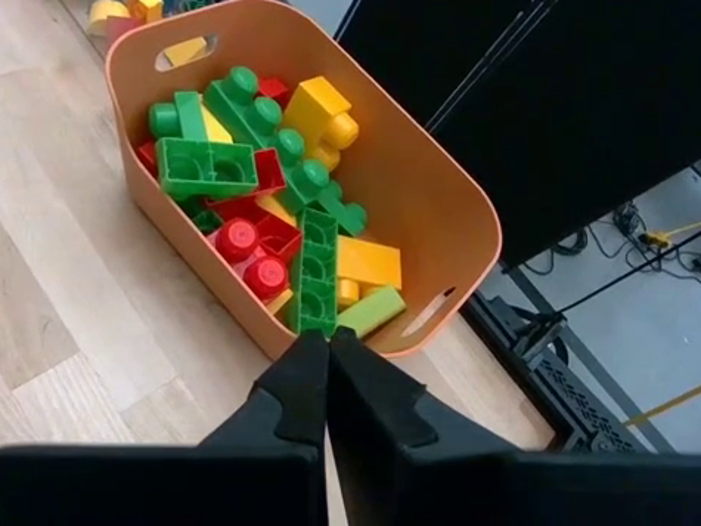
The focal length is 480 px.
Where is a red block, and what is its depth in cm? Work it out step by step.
Position in the image: (272, 183)
Endpoints: (268, 148), (268, 192)
Size in the image = 192 - 148 = 44 px
Actual size ~ 3.4 cm
Distance from the camera = focal length * actual size / size in the image = 480 * 3.4 / 44 = 37.1 cm
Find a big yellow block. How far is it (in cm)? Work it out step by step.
Position in the image: (318, 117)
Endpoints: (293, 94), (345, 147)
Size in the image = sqrt((345 - 293)**2 + (147 - 94)**2) = 74 px
Actual size ~ 6.0 cm
Distance from the camera = focal length * actual size / size in the image = 480 * 6.0 / 74 = 38.9 cm
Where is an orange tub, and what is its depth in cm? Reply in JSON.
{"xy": [433, 217], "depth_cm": 38.6}
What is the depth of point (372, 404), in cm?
6.9
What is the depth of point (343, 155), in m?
0.418
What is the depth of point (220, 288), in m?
0.347
